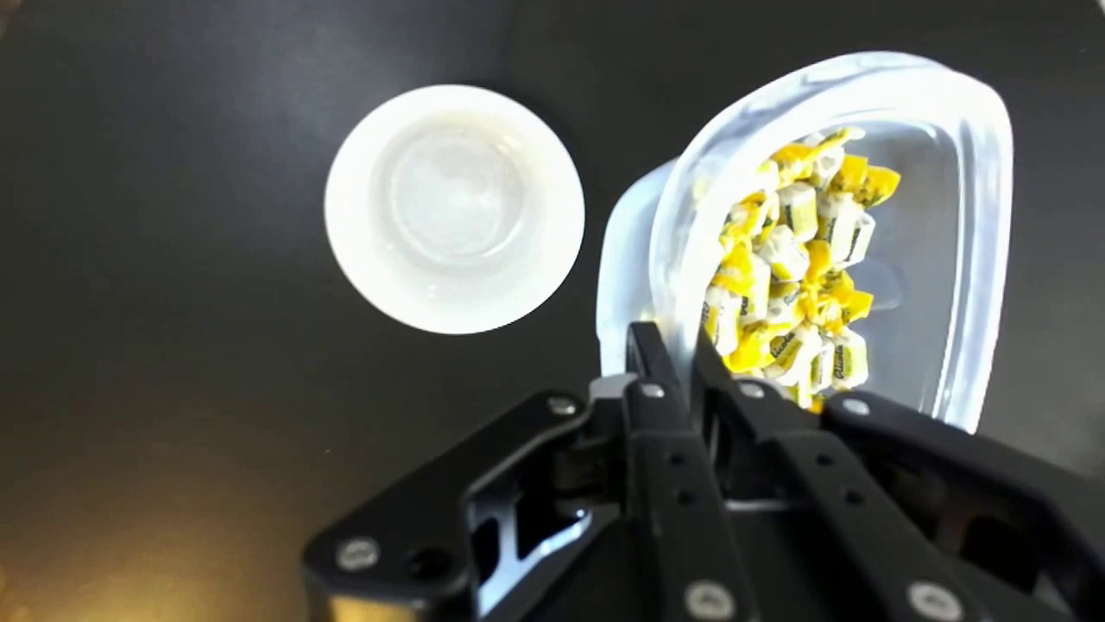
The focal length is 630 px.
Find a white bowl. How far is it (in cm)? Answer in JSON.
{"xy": [453, 208], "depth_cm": 47.2}
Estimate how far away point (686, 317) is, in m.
0.16
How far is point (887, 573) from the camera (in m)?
0.07
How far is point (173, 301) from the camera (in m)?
0.49
